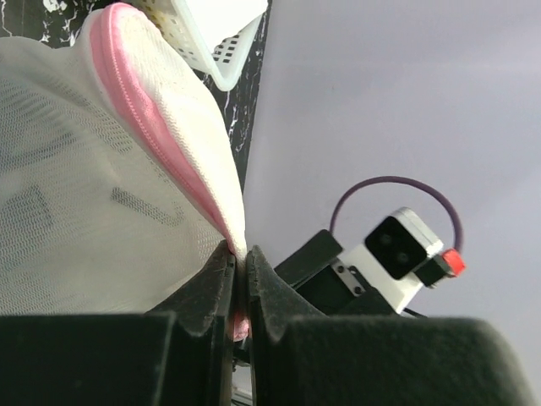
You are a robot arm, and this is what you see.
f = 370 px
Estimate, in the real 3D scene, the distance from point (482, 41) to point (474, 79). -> 7.6 cm
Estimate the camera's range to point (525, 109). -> 70.5 cm
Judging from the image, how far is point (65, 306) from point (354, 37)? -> 82.0 cm
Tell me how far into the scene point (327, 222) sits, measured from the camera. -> 81.1 cm
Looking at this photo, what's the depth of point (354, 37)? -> 81.1 cm
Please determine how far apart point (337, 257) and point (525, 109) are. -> 62.8 cm
